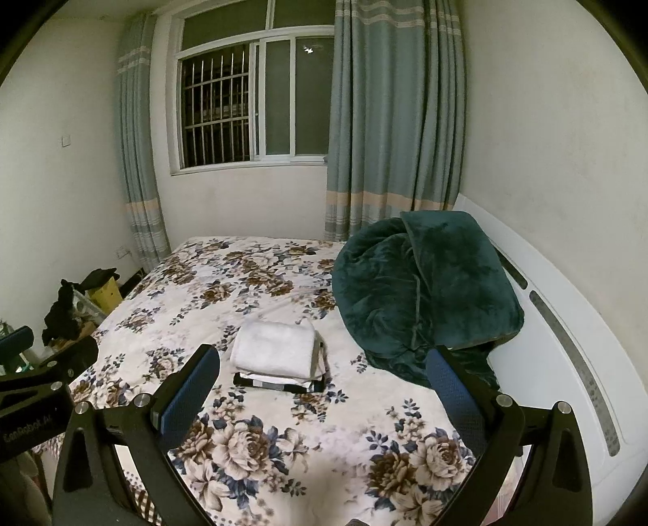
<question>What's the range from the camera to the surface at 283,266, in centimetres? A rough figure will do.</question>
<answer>146 centimetres</answer>
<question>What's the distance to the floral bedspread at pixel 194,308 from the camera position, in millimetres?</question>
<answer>1100 millimetres</answer>
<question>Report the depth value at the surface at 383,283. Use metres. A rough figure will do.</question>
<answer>1.05 metres</answer>
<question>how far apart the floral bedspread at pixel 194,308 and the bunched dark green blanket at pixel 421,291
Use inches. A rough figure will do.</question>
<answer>41 inches</answer>
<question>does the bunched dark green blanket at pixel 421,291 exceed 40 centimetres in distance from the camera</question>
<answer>yes</answer>
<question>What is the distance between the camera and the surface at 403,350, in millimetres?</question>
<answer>936 millimetres</answer>
